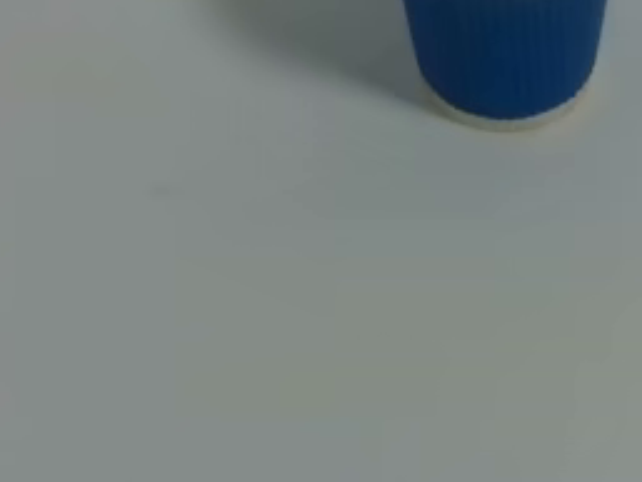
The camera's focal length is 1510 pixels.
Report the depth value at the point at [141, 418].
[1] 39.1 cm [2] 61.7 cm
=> [1] 39.1 cm
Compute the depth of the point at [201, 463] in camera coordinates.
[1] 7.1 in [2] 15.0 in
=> [2] 15.0 in
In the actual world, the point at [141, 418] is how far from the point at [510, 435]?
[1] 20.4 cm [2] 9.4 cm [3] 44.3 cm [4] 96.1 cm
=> [2] 9.4 cm
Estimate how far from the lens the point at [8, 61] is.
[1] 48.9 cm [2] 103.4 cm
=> [1] 48.9 cm
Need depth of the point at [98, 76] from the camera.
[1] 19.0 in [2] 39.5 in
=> [1] 19.0 in
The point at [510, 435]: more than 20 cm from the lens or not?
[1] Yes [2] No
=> [1] Yes
